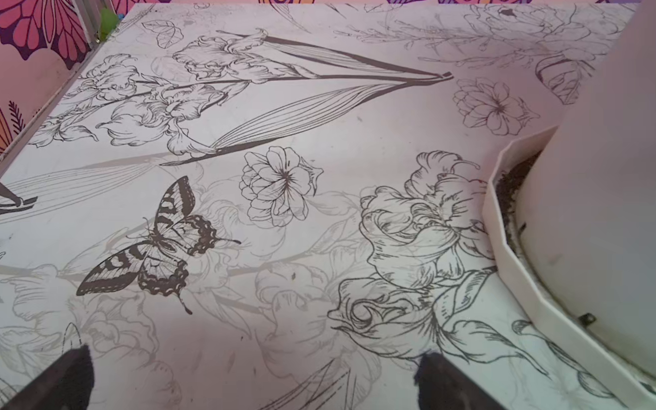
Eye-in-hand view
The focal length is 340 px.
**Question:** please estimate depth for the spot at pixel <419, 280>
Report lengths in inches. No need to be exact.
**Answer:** 8 inches.

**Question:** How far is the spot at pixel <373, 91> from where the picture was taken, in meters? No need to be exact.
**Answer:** 0.29 meters.

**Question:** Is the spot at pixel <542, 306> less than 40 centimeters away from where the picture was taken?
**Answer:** Yes.

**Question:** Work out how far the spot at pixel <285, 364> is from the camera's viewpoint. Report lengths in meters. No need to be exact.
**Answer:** 0.16 meters.

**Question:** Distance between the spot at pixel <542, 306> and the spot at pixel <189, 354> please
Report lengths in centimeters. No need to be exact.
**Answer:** 16 centimeters.

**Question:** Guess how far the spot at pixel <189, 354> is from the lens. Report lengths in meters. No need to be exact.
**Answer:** 0.16 meters.

